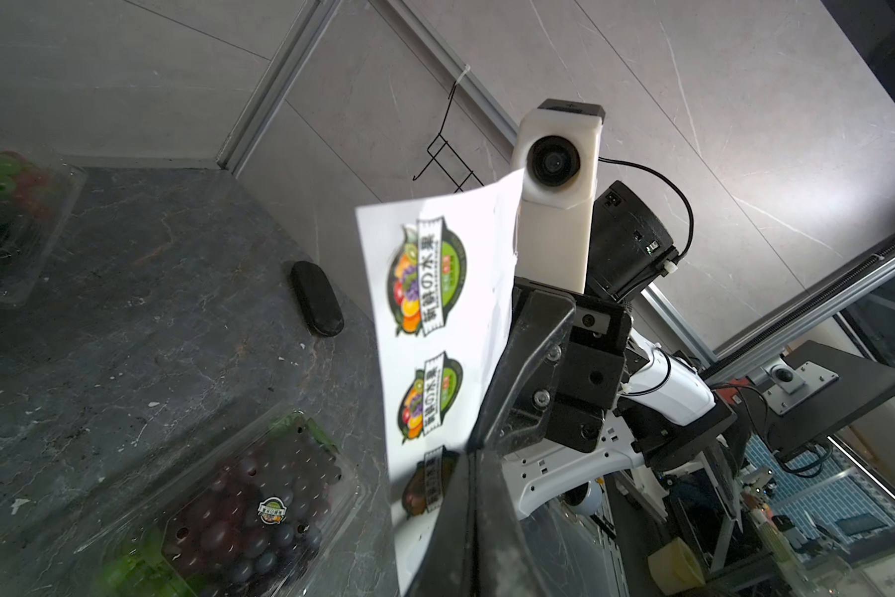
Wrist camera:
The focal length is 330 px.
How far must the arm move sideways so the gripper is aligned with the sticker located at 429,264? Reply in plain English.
The lateral offset of the sticker located at 429,264 from the gripper fingertips is 1.0 cm to the left.
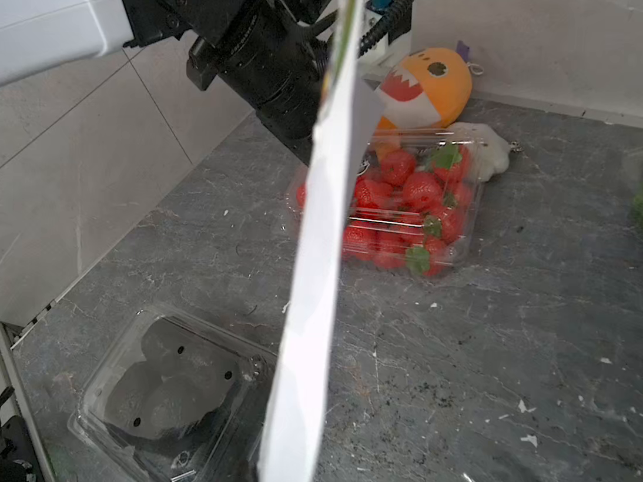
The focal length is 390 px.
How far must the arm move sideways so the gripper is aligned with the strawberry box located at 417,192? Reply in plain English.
The lateral offset of the strawberry box located at 417,192 from the gripper fingertips is 16.0 cm to the right.
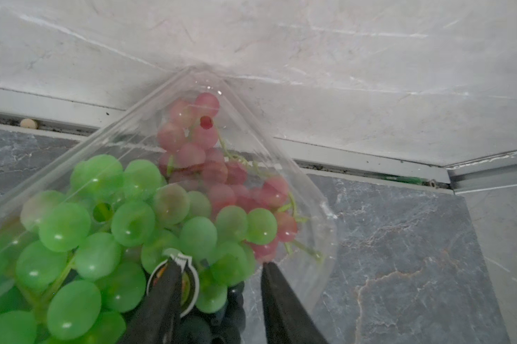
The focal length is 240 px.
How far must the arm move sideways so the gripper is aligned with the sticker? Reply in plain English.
The lateral offset of the sticker from the gripper fingertips is 1.3 cm to the left.
